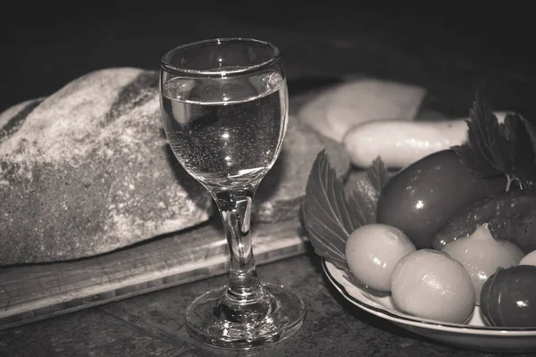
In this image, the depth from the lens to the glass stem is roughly 52 centimeters.
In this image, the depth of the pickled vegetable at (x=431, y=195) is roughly 54 centimeters.
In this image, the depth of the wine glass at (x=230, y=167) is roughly 49 centimeters.
